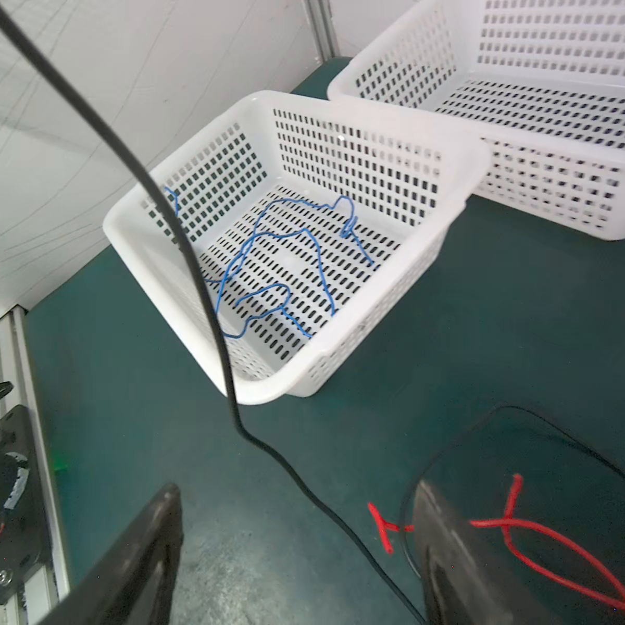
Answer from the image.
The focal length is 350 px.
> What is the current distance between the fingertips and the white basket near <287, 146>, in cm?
44.5
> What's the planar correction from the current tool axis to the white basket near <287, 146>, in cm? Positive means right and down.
[-0.6, -4.9]
